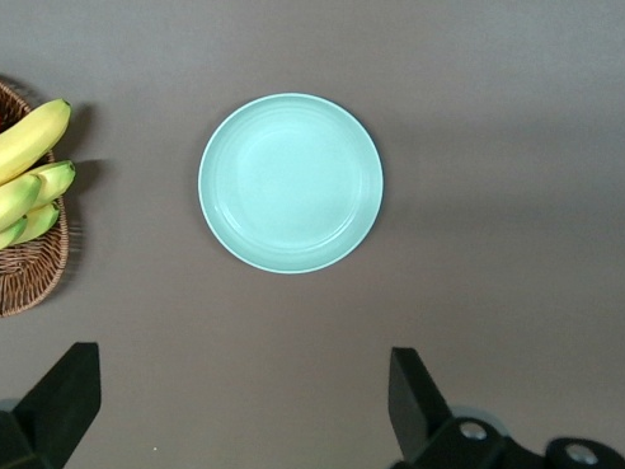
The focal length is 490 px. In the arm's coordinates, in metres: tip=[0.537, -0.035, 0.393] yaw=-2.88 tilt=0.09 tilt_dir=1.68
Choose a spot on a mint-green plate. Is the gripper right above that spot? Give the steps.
Mint-green plate: at (291, 173)
Spot straight below the gripper: (272, 182)
Error right in the picture ≈ 0.021 m
Error up in the picture ≈ 0.010 m
Picture right, in the arm's axes = (cos(yaw), sin(yaw)) = (cos(-2.88), sin(-2.88)) = (-0.966, -0.259)
Picture up, in the arm's axes = (-sin(yaw), cos(yaw)) = (0.259, -0.966)
Move = error right × picture right + error up × picture up = 0.021 × (-0.966, -0.259) + 0.010 × (0.259, -0.966) = (-0.018, -0.015) m
Target = tip + move = (0.537, -0.035) + (-0.018, -0.015) = (0.519, -0.050) m
Length of the move = √((-0.018)² + (-0.015)²) = 0.023 m
Lined up (within 0.02 m)? 0.023 ≥ 0.02, so no
